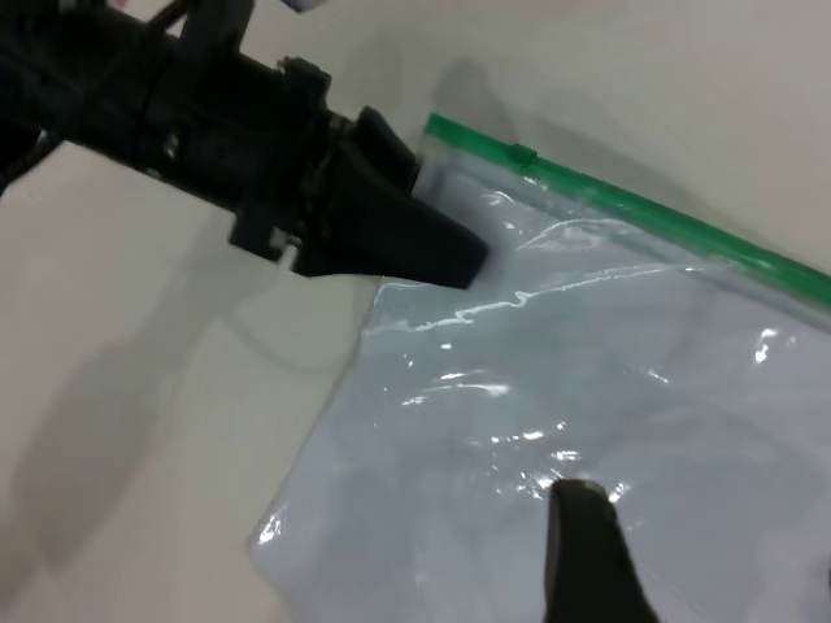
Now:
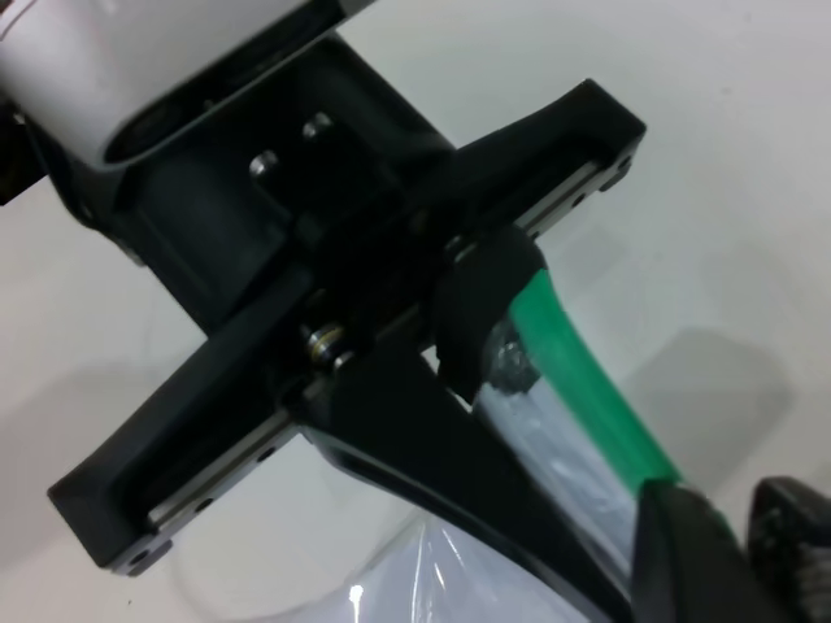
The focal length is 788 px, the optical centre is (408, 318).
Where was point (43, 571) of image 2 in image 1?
[150, 503]
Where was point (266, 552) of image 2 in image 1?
[309, 405]
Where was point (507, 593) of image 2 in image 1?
[475, 343]
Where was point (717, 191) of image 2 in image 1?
[508, 35]
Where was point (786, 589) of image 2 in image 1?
on the gripper
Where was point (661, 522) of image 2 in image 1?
on the gripper
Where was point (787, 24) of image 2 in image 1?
out of view
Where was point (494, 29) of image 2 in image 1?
out of view
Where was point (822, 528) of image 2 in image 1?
on the gripper
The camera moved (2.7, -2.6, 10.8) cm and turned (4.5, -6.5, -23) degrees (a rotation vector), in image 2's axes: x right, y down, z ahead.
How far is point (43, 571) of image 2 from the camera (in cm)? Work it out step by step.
In image 1: (150, 503)
Lens distortion: small
Corrected for the turn = (150, 503) rotated by (-4.5, 6.5, 23) degrees = (178, 463)
Disparity in x = 178 - 43 = 135 px
Pixels from centre = 178 - 408 = -230 px
Depth = (focal length × move right - pixels from centre × move ahead) / disparity = (788 × 2.7 - (-230) × 10.8) / 135 = (2127.6 - (-2484)) / 135 = 4611.6 / 135 = 34.2 cm
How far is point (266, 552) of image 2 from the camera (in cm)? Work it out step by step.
In image 1: (309, 405)
Lens distortion: small
Corrected for the turn = (309, 405) rotated by (-4.5, 6.5, 23) degrees = (358, 437)
Disparity in y = 437 - 552 = -115 px
Pixels from centre = 437 - 318 = 119 px
Depth = (focal length × move down - pixels from centre × move ahead) / disparity = (788 × (-2.6) - 119 × 10.8) / (-115) = (-2048.8 - 1285.2) / (-115) = -3334 / (-115) = 29.0 cm
